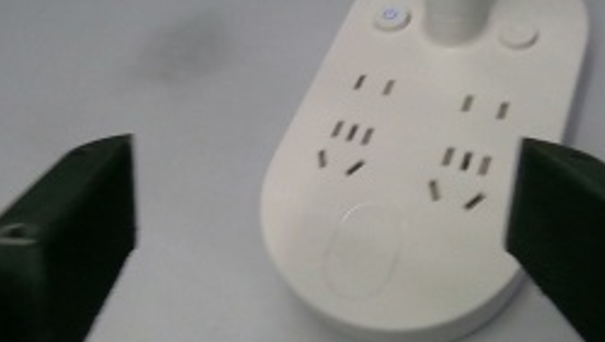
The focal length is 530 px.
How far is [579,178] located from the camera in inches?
3.26

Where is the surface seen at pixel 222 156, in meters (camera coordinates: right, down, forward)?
(-0.039, -0.007, 0.256)

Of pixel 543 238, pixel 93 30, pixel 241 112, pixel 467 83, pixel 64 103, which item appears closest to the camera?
pixel 543 238

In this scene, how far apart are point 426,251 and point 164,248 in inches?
4.76

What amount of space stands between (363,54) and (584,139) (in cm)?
9.4

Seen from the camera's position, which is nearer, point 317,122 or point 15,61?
point 317,122

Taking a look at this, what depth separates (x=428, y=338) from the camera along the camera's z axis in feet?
0.583

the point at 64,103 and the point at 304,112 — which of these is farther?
the point at 64,103

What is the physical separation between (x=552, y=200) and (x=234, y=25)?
0.241 meters

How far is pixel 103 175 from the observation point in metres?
0.082

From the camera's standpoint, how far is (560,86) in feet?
0.645

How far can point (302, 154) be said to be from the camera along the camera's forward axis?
0.689 ft

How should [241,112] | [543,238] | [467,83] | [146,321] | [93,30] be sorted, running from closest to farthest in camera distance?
1. [543,238]
2. [467,83]
3. [146,321]
4. [241,112]
5. [93,30]

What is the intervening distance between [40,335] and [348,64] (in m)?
0.180

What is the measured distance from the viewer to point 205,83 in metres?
0.282

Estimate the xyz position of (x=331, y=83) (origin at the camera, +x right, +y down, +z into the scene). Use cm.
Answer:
(1.2, -3.7, 22.3)

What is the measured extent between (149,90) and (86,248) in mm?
228

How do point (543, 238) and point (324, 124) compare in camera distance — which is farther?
point (324, 124)

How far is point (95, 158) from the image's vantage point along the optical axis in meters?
0.085

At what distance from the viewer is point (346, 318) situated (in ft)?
0.579

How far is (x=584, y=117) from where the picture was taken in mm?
220

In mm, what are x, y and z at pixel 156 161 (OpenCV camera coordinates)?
(-74, -5, 265)

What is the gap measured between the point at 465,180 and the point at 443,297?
0.135ft
